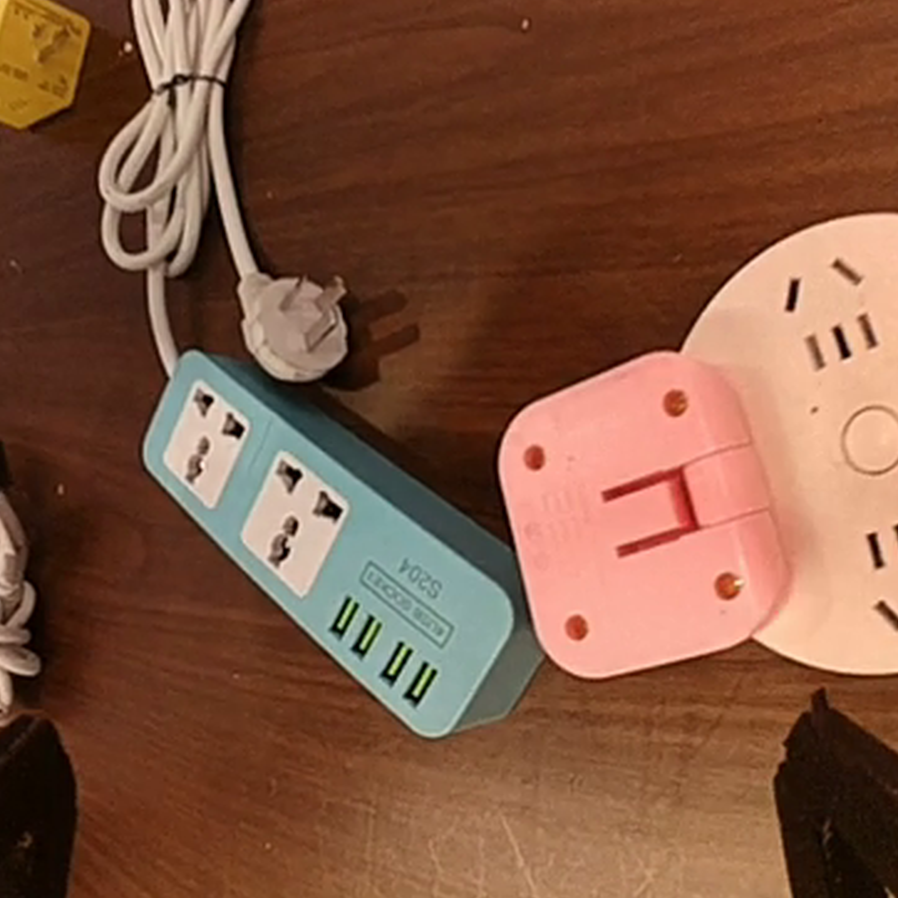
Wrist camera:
Q1. Which way should the gripper move sideways to back away from the pink block near (636, 494), right or left, from the camera's view?
A1. left

Q2. Suppose the teal power strip is centered in the frame; which way should the camera turn to center the pink block near (636, 494) instead, right or left?
A2. right

